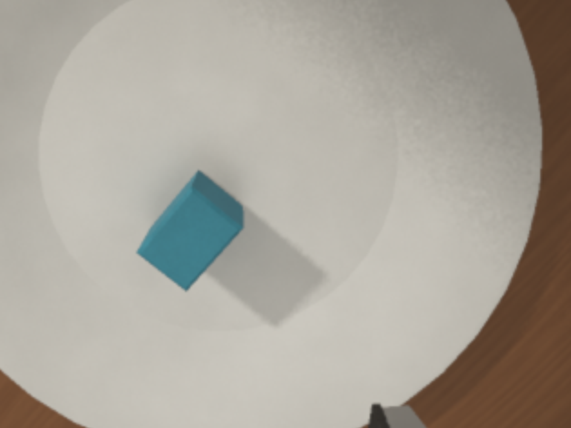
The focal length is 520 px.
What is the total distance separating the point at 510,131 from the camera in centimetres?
17.2

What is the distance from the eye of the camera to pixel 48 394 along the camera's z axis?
182 millimetres

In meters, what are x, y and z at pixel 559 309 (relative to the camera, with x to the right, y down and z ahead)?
(0.129, 0.041, 0.217)

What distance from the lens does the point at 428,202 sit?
7.43 inches

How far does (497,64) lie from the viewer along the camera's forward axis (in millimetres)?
165

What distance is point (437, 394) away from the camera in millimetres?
223

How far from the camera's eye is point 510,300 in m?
0.21

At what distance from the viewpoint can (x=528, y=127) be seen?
0.17 metres

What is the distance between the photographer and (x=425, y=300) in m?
0.19

